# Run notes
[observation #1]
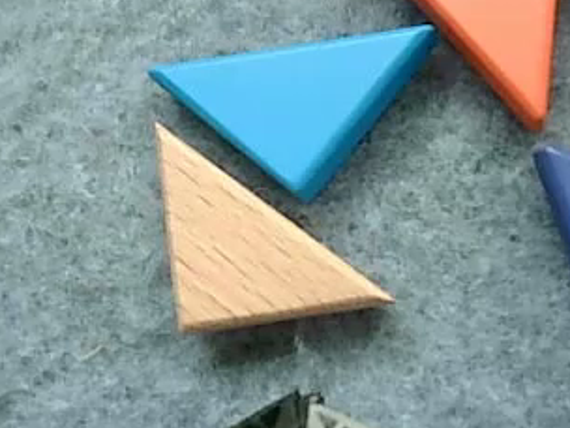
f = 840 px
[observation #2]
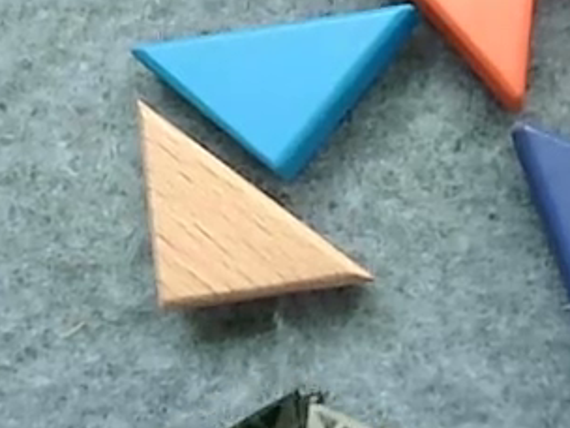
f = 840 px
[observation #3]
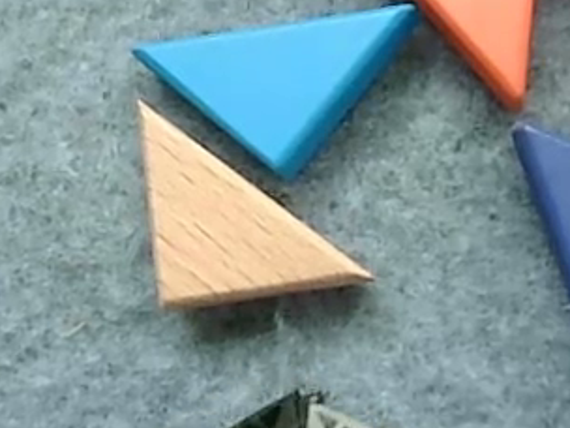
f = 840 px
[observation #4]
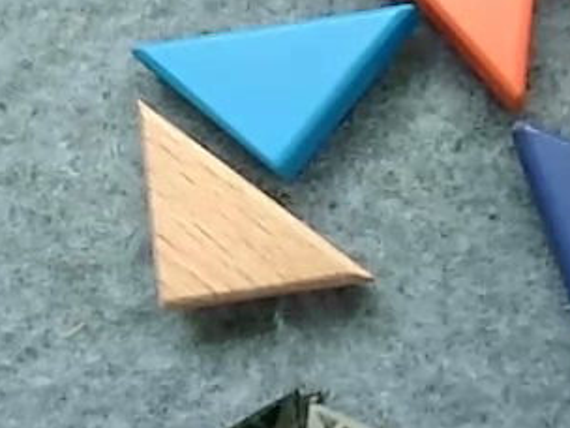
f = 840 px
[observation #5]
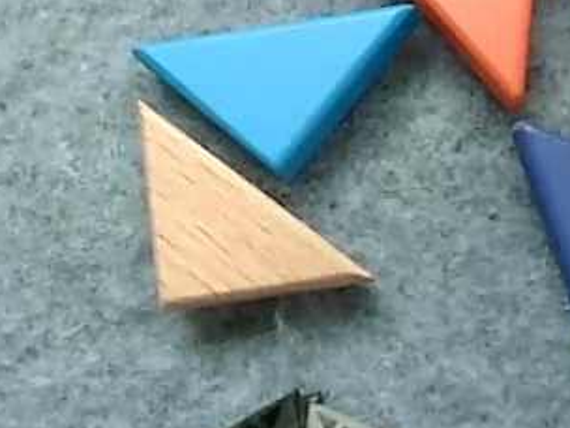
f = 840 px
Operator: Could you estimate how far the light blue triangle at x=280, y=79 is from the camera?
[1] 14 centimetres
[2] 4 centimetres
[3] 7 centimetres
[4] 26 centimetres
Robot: 1
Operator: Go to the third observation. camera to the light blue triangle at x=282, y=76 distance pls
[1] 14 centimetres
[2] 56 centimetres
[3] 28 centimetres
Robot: 1
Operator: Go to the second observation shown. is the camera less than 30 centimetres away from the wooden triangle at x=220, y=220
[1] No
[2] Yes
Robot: 2
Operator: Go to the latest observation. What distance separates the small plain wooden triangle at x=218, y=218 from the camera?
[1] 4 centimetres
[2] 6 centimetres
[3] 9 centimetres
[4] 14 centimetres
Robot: 4
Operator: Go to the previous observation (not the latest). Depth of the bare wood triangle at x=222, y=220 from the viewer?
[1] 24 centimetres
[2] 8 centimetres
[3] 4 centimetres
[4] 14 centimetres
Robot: 4
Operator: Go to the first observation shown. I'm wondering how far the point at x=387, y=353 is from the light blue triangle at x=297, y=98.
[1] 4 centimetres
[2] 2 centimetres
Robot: 1
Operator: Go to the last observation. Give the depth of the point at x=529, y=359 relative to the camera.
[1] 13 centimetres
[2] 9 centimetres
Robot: 1
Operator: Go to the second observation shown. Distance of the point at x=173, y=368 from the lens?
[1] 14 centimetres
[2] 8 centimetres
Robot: 1
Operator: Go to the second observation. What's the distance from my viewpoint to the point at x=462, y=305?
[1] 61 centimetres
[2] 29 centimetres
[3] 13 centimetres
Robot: 3
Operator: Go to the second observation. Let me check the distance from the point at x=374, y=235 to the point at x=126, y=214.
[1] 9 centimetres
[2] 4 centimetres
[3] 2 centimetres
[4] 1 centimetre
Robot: 2
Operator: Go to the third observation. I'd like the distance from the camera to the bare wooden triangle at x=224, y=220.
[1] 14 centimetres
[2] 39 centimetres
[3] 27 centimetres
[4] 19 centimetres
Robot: 1
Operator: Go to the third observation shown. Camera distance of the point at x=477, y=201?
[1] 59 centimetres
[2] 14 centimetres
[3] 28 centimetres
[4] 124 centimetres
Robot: 2
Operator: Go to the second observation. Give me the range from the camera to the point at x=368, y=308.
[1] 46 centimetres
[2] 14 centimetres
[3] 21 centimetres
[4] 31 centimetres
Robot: 2
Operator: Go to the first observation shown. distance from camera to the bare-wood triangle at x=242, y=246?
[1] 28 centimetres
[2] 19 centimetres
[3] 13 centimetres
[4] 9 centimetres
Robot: 3
